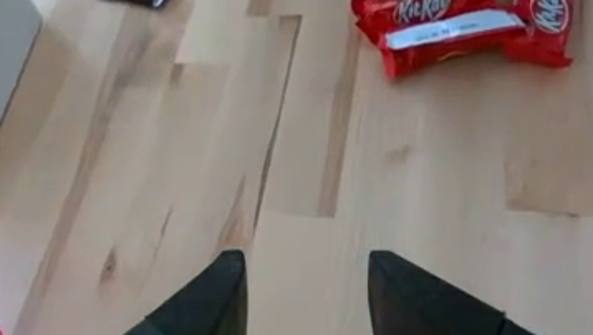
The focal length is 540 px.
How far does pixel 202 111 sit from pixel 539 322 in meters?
0.23

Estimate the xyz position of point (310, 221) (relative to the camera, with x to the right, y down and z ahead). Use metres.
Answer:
(0.007, 0.030, 0.299)

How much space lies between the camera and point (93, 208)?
1.082 feet

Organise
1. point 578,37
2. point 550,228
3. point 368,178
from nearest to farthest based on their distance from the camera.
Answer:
point 550,228
point 368,178
point 578,37

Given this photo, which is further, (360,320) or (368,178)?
(368,178)

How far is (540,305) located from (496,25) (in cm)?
15.7

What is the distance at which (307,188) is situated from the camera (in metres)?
0.31

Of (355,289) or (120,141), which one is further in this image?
(120,141)

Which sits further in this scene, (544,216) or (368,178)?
(368,178)

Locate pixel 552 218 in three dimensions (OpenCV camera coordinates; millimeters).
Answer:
(127, 25, 277)

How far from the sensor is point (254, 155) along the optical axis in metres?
0.33

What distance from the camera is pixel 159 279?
0.973 feet

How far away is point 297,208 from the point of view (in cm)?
30.4

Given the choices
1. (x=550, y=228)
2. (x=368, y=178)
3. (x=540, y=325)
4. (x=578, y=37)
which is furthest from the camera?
(x=578, y=37)

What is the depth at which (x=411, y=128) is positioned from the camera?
0.32m

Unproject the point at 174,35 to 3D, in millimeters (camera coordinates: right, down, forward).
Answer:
(-91, -98, 397)

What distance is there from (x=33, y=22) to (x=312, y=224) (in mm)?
296

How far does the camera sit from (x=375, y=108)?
330 mm

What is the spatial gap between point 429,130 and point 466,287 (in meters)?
0.09

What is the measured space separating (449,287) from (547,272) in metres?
0.20

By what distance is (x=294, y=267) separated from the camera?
0.942 ft

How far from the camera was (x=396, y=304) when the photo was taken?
0.290 ft

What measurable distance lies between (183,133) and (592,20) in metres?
0.26
